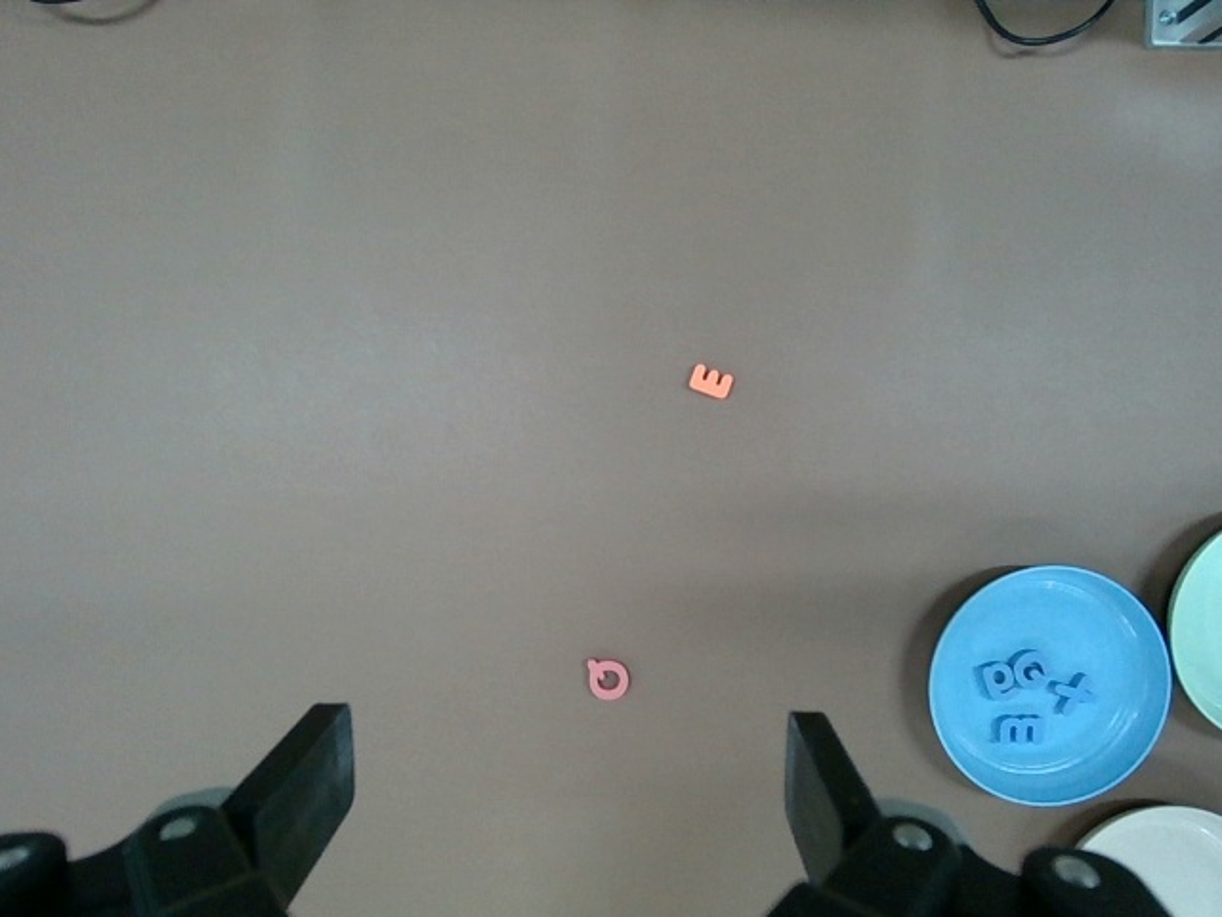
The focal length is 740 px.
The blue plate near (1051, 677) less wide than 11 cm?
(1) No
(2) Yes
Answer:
1
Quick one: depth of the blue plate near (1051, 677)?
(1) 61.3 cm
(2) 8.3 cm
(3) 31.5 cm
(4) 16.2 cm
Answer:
1
